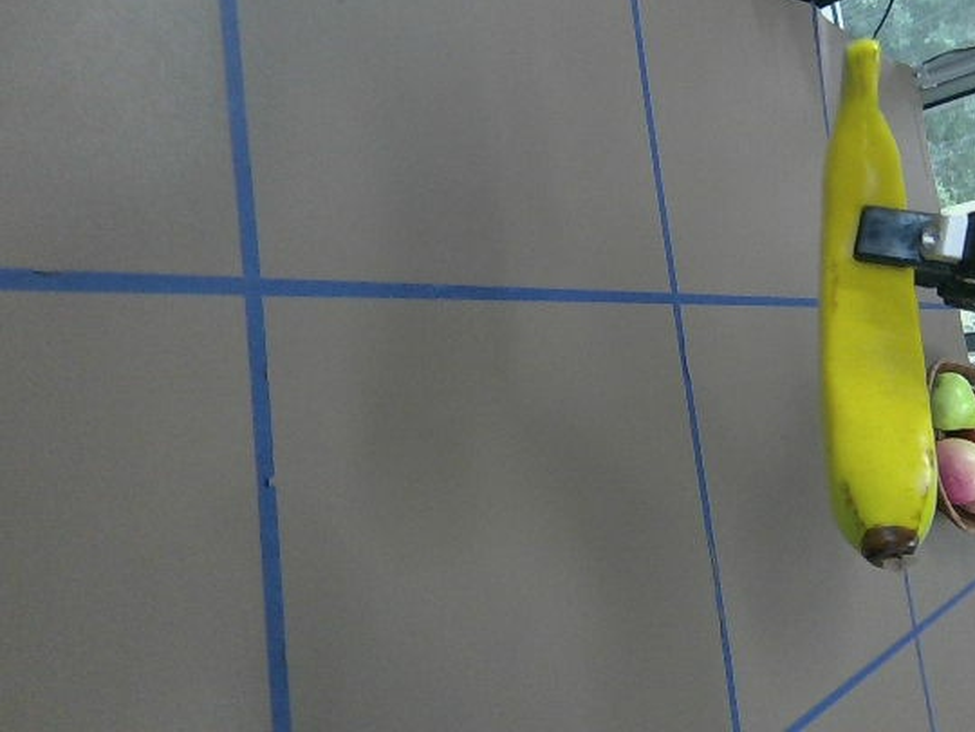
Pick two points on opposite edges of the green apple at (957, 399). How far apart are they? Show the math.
Actual size ~ 6.5 cm
Edge pixels: (956, 375), (960, 429)
Size in the image = sqrt((960 - 956)**2 + (429 - 375)**2) = 54 px
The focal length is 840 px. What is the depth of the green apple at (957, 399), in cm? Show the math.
Depth = focal length * actual size / size in the image = 840 * 6.5 / 54 = 101.1 cm
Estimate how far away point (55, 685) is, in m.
0.339
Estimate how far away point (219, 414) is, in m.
0.407
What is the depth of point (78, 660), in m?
0.347
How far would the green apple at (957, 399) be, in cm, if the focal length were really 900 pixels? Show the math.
Depth = focal length * actual size / size in the image = 900 * 6.5 / 54 = 108.3 cm
